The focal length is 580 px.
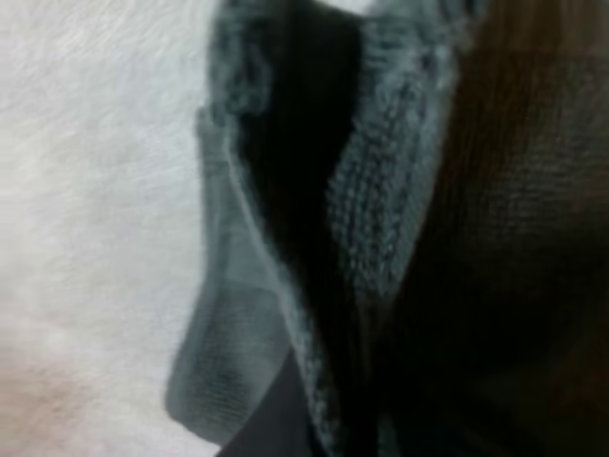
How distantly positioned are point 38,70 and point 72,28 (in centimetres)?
3.8

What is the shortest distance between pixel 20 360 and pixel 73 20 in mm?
199

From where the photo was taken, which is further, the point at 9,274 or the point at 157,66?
the point at 9,274

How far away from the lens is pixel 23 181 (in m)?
0.336

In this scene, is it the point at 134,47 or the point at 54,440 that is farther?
the point at 54,440

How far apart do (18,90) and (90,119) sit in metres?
0.072

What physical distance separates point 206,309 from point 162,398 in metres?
0.051

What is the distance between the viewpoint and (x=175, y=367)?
0.271 metres

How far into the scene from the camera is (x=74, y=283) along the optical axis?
0.312 m

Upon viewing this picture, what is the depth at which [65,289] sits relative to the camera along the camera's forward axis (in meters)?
0.317

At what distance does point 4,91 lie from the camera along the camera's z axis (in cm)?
34.3

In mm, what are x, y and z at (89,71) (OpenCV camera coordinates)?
(-112, -84, 294)

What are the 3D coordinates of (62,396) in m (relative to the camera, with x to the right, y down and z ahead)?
(-0.139, 0.088, 0.325)

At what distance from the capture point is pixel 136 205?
0.913 ft

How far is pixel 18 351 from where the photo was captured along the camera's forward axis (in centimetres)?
35.1

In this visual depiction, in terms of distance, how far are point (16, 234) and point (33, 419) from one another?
4.32 inches

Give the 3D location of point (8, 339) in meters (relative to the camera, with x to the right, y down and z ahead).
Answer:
(-0.186, 0.062, 0.358)

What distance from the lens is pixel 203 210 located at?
254 millimetres

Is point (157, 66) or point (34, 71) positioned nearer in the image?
point (157, 66)

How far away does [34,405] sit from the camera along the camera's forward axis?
344 mm
